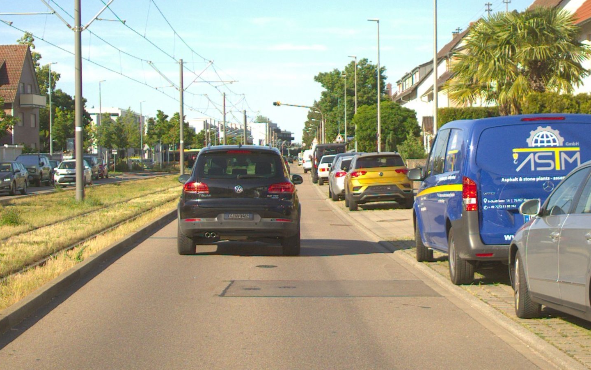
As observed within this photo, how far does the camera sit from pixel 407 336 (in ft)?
38.1

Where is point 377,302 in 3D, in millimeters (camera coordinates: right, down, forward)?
(837, 1194, 14385)

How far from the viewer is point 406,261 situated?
20035 millimetres

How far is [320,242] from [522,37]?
617 inches

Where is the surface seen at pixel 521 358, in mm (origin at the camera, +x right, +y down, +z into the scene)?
(1677, 1280, 10511)

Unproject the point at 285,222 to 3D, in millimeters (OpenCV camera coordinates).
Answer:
(-137, 525, 19740)

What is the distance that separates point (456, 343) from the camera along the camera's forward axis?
11.4m

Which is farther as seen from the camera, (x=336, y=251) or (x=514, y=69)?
(x=514, y=69)

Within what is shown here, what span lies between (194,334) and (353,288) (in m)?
4.18

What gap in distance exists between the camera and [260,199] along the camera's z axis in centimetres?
2002

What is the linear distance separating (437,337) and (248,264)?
7.76m

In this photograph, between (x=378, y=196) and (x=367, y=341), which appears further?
(x=378, y=196)

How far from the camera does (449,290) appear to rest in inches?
627

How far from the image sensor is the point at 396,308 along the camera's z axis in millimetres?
13864

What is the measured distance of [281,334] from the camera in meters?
11.9

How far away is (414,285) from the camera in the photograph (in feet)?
53.3

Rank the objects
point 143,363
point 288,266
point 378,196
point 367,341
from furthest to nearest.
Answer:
1. point 378,196
2. point 288,266
3. point 367,341
4. point 143,363

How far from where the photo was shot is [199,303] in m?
14.2

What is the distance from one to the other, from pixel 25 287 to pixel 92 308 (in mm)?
2238

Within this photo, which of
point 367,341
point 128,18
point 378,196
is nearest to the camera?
point 367,341

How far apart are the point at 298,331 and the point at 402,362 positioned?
1.86 metres

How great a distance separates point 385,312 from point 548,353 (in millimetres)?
2859

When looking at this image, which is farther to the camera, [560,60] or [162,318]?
[560,60]
